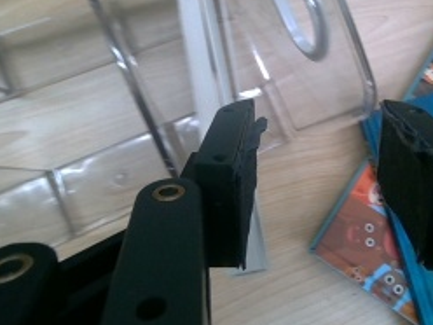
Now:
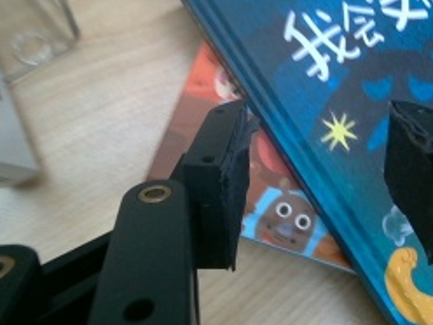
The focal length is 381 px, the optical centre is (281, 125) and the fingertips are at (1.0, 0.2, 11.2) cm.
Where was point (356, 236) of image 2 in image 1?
[428, 308]
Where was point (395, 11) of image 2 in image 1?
out of view
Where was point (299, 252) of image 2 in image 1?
[392, 306]
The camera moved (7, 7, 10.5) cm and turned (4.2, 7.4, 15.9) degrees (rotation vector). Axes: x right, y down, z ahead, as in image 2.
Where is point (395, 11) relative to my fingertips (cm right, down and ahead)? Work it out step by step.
In image 1: out of view, so can't triangulate
Depth by eye ~ 19.0 cm
Right of the camera = (x - centre x) * depth / focal length = (395 - 281) * 19.0 / 381 = 5.7 cm
Down from the camera = (y - centre y) * depth / focal length = (11 - 125) * 19.0 / 381 = -5.7 cm
From the fingertips = (right, down, depth) - fingertips = (5.7, -5.7, 19.0) - (1.0, 0.2, 11.2) = (4.7, -5.9, 7.8) cm
Between the fingers? no
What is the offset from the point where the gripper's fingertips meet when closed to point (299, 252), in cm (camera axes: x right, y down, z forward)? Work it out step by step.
In image 1: (392, 306)
Lens distortion: small
With the camera's turn undone = (392, 306) rotated by (-4.2, -7.4, -15.9) degrees = (392, 303)
Parallax in x = 392 - 299 = 93 px
Pixels from centre = 392 - 281 = 111 px
Depth = (focal length * move right - pixels from centre * move ahead) / parallax = (381 * 7 - 111 * 10.5) / 93 = (2667 - 1165.5) / 93 = 1501.5 / 93 = 16.1 cm
Right of the camera = (x - centre x) * depth / focal length = (299 - 281) * 16.1 / 381 = 0.8 cm
Down from the camera = (y - centre y) * depth / focal length = (252 - 125) * 16.1 / 381 = 5.4 cm
From the fingertips = (right, down, depth) - fingertips = (0.8, 5.4, 16.1) - (1.0, 0.2, 11.2) = (-0.2, 5.2, 4.9) cm
Between the fingers? no
